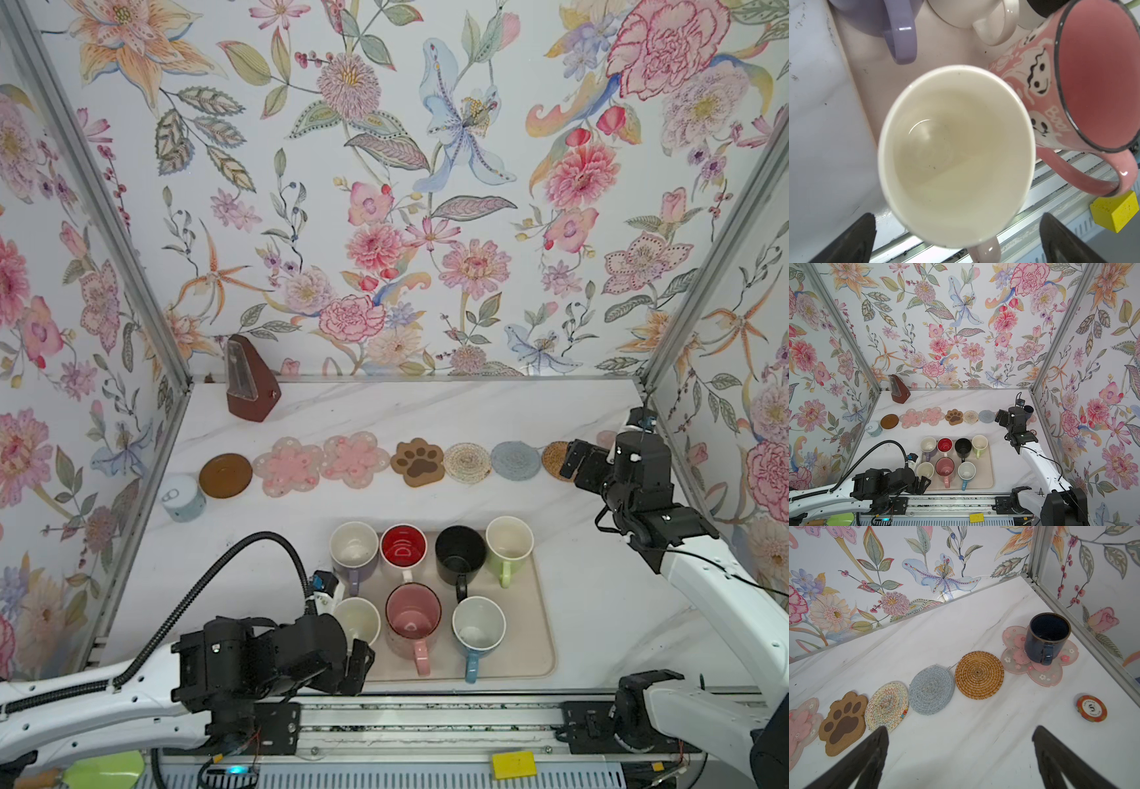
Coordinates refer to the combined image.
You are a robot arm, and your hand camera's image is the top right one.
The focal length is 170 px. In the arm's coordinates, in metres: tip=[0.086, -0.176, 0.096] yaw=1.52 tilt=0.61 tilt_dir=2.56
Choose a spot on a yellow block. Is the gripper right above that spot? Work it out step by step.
Yellow block: at (1114, 210)
Going straight down, the gripper lands at: (956, 225)
Offset right in the image ≈ 0.255 m
Offset up in the image ≈ -0.050 m (measured parallel to the ground, though from here the point appears above the landing spot)
Image right, in the arm's axes = (cos(yaw), sin(yaw)) = (cos(1.52), sin(1.52)) = (0.051, 0.999)
Image up, in the arm's axes = (-sin(yaw), cos(yaw)) = (-0.999, 0.051)
Move = offset right × image right + offset up × image up = 0.255 × (0.051, 0.999) + (-0.050) × (-0.999, 0.051) = (0.063, 0.252) m
Goal = tip + move = (0.086, -0.176) + (0.063, 0.252) = (0.149, 0.076) m
Distance to move = √(0.063² + 0.252²) = 0.260 m
Lined up (within 0.02 m)? 0.260 ≥ 0.02, so no
